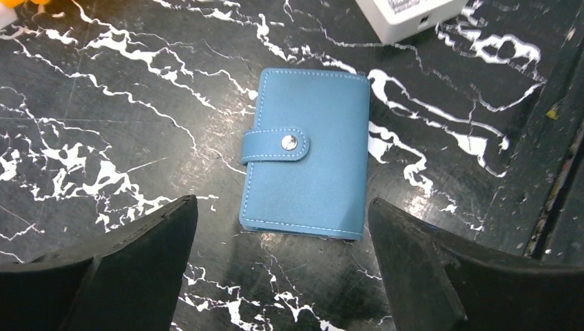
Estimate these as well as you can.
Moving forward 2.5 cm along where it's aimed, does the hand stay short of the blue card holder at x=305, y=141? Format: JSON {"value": true}
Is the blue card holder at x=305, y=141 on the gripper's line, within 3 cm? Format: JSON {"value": true}
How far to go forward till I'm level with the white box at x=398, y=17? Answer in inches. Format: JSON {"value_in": 4.9}
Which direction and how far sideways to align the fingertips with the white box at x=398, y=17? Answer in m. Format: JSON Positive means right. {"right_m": 0.078}
